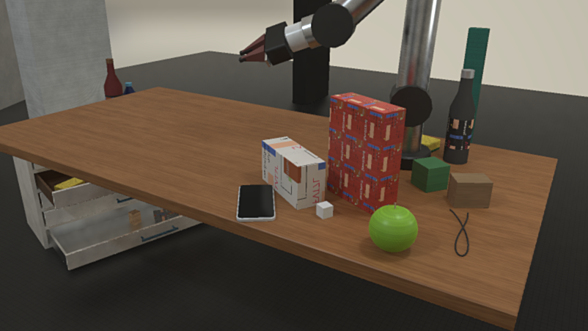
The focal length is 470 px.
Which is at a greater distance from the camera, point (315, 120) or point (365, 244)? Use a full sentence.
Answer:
Comparing point (365, 244) and point (315, 120), the more distant object is point (315, 120).
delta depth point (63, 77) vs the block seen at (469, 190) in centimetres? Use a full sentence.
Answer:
The depth of point (63, 77) exceeds that of the block seen at (469, 190) by 130.6 cm.
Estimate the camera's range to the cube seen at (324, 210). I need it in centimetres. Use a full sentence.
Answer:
Seen from the camera, the cube seen at (324, 210) lies at a depth of 91.1 cm.
